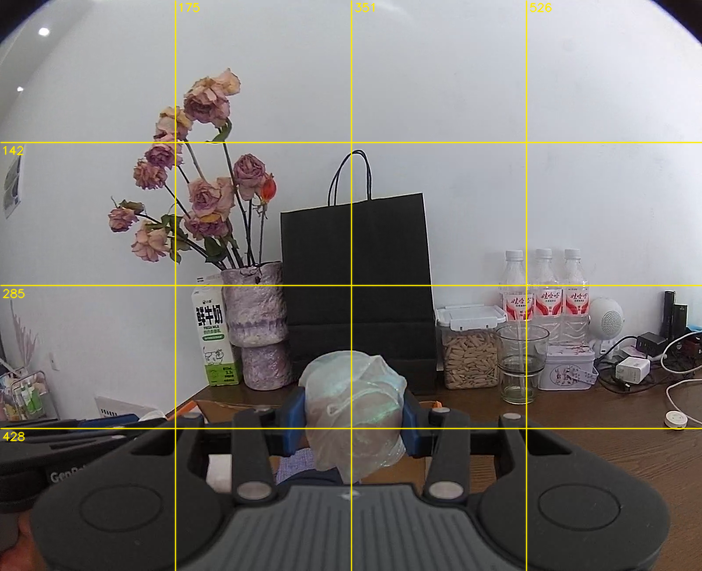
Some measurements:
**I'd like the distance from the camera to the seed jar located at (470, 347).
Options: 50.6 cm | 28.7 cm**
50.6 cm

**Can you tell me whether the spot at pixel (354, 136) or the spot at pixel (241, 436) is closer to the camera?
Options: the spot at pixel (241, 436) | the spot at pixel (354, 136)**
the spot at pixel (241, 436)

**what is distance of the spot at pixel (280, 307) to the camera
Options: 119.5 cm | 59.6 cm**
59.6 cm

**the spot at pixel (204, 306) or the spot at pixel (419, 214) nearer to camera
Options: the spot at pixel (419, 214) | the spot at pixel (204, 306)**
the spot at pixel (419, 214)

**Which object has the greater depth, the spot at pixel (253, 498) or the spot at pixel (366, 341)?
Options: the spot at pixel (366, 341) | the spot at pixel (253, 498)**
the spot at pixel (366, 341)

